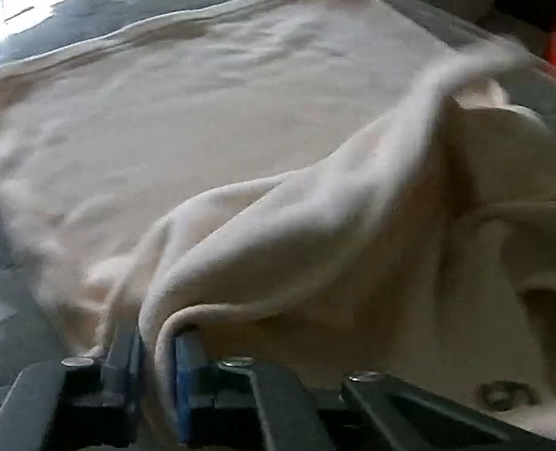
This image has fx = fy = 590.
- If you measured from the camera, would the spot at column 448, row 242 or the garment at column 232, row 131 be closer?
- The spot at column 448, row 242
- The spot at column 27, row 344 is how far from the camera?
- ~7.9 inches
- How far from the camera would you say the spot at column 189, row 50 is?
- ~13.1 inches
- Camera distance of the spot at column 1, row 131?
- ~10.7 inches
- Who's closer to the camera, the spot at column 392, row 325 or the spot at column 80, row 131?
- The spot at column 392, row 325
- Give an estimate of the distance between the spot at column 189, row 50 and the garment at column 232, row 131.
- ~3.1 inches
